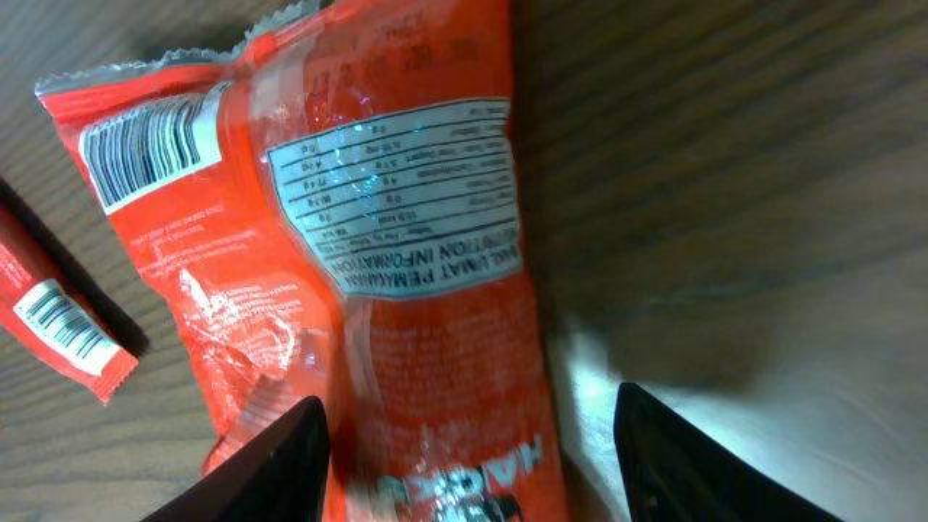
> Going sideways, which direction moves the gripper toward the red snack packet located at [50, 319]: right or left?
Left
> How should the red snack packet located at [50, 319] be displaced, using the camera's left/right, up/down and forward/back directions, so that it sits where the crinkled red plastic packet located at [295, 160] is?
Right 10.2 cm, up 3.6 cm, back 6.8 cm
